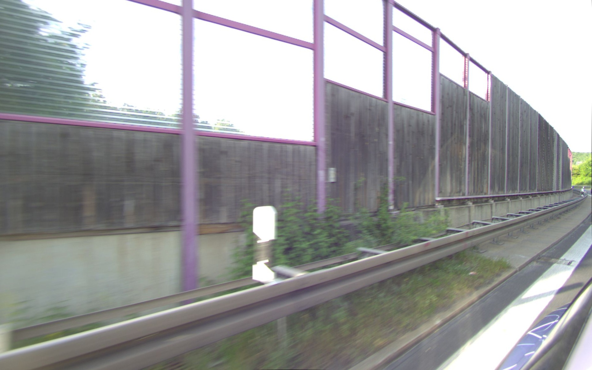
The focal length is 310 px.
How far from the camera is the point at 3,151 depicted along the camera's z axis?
299 cm

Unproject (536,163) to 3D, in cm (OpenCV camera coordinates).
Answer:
(1163, -83, 1459)

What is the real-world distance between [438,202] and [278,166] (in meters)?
4.79

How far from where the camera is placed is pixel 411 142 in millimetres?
6576

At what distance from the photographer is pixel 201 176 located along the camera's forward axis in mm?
3903

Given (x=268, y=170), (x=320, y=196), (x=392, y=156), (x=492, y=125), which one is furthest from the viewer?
(x=492, y=125)

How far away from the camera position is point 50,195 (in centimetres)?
317

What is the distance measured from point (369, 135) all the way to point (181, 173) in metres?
3.39

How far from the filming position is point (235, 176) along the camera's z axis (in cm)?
411

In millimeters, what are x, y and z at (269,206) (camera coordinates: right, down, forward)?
(-309, 333, 4256)

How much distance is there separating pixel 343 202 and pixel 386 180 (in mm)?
1332

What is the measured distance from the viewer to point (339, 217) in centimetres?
504

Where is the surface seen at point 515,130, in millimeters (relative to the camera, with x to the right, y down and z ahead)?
(8733, -1918, 11960)

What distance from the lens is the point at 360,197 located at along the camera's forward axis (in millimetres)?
5402

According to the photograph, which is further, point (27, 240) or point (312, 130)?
point (312, 130)

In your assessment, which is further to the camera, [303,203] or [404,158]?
[404,158]

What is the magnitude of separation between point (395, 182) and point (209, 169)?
386cm

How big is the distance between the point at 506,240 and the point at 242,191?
6817 millimetres

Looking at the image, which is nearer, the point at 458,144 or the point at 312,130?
the point at 312,130

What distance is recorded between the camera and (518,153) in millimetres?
12280

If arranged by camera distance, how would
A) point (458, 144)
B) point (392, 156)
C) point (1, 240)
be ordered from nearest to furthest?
point (1, 240) → point (392, 156) → point (458, 144)

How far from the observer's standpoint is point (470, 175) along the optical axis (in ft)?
28.9

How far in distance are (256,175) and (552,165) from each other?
21.0 m
